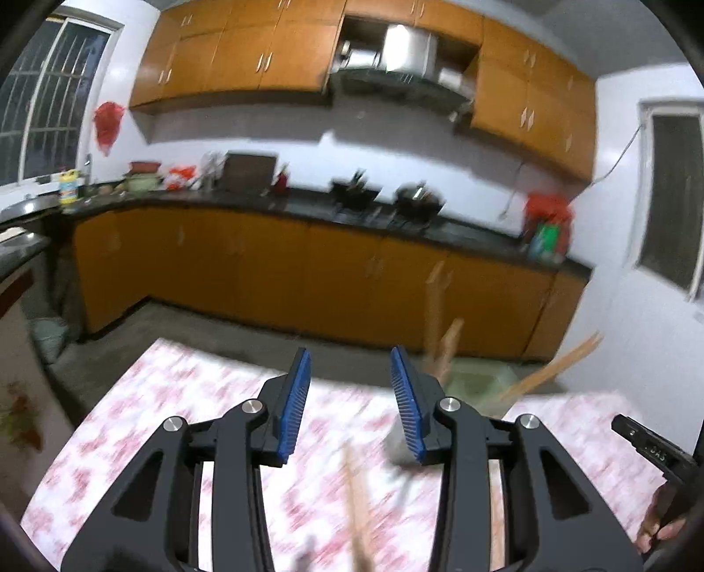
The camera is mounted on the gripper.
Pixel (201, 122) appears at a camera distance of 1640 millimetres.
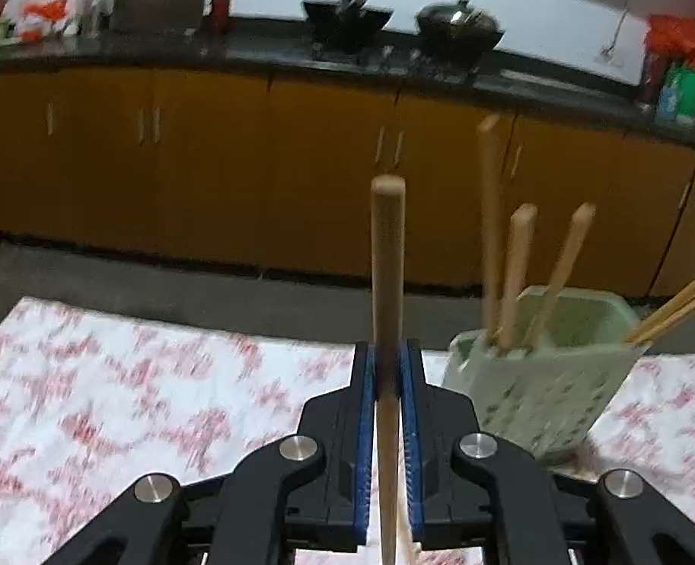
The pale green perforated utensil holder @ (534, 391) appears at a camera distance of 288 millimetres.
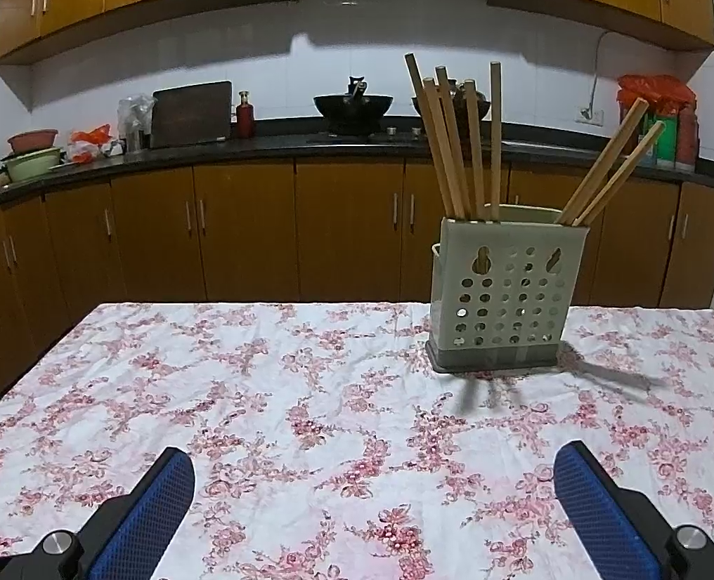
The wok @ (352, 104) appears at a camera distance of 1528 millimetres.
